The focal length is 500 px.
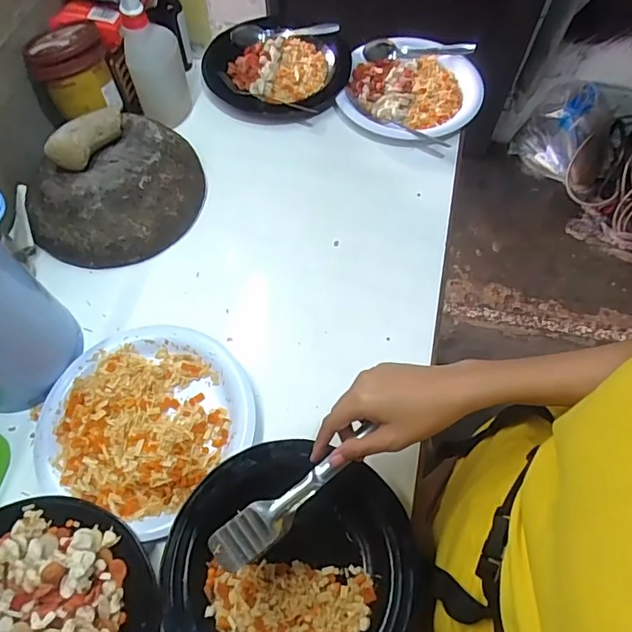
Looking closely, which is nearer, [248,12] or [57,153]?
[57,153]

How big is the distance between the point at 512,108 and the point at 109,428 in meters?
1.722

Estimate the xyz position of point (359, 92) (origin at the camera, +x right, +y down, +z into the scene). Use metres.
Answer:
(0.065, -0.335, 0.749)

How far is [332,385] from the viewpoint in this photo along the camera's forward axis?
1.844ft

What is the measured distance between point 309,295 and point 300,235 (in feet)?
0.287

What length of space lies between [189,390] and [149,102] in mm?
431

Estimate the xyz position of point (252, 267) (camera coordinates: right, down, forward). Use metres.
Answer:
(-0.080, -0.061, 0.629)

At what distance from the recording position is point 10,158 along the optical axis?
24.03 inches

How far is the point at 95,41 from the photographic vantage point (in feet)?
1.977

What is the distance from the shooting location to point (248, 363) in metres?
0.569

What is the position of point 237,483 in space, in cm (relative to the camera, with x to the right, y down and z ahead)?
(-7.7, 16.3, 48.8)

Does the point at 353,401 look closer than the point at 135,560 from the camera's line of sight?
Yes

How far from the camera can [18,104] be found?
619 millimetres

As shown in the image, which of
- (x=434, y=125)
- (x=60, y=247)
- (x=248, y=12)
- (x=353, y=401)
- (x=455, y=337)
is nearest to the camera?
(x=353, y=401)

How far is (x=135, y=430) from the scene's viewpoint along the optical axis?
1.711 ft

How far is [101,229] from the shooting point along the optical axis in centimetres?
59.9

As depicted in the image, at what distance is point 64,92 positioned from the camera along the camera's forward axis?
24.00 inches

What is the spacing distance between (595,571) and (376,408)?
7.78 inches

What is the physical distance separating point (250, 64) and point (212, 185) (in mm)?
234

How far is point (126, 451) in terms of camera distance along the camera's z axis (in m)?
0.511

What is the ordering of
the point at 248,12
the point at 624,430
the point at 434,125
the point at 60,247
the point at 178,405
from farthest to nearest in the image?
the point at 248,12
the point at 434,125
the point at 60,247
the point at 178,405
the point at 624,430

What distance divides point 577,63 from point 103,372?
63.85 inches

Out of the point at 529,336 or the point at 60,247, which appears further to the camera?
the point at 529,336
